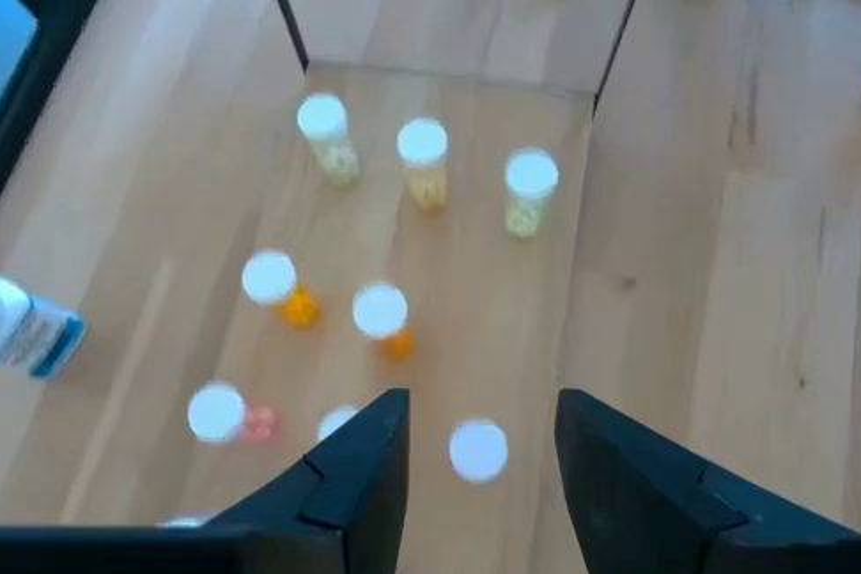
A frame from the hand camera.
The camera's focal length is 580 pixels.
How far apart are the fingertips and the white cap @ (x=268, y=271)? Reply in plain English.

Measured at the fingertips, my distance to the white cap @ (x=268, y=271) is 210 millimetres.

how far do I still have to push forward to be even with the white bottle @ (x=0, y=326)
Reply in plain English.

Projected onto the approach axis, the distance from the fingertips to the white bottle @ (x=0, y=326) comes to 221 millimetres.

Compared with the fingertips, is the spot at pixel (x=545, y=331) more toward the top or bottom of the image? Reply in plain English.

The spot at pixel (x=545, y=331) is nearer the top of the image than the fingertips.

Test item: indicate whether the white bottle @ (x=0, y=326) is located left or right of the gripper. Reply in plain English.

Measured against the claw, the white bottle @ (x=0, y=326) lies left.

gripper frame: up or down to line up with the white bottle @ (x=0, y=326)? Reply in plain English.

In gripper coordinates, pointing straight at the white bottle @ (x=0, y=326) requires the gripper to move down.

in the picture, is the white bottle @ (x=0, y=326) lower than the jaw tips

No.

